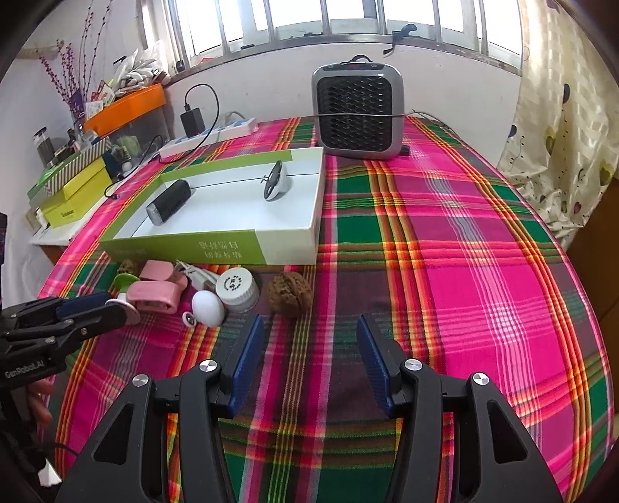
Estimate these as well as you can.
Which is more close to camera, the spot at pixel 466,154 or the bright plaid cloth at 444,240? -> the bright plaid cloth at 444,240
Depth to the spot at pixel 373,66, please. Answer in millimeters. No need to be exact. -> 199mm
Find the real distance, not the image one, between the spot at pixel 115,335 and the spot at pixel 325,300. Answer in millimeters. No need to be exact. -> 182mm
